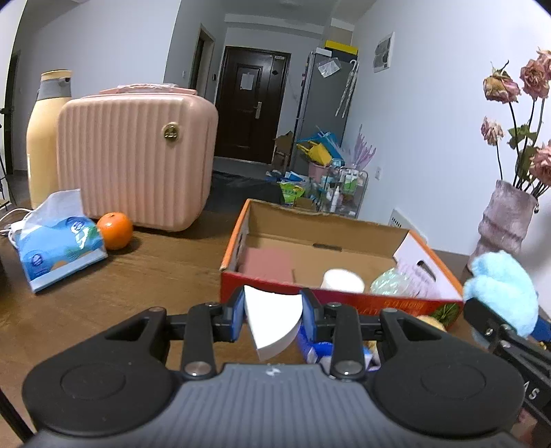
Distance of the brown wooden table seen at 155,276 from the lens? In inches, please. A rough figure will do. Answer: 13 inches.
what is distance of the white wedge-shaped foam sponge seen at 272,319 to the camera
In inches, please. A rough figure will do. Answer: 5 inches.
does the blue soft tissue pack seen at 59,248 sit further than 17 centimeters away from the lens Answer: Yes.
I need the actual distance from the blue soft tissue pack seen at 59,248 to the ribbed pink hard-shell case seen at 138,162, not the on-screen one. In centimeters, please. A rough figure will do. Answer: 18 centimeters.
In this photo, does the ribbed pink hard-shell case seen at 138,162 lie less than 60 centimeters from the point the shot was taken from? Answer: Yes.
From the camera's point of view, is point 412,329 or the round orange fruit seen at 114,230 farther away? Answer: The round orange fruit seen at 114,230.
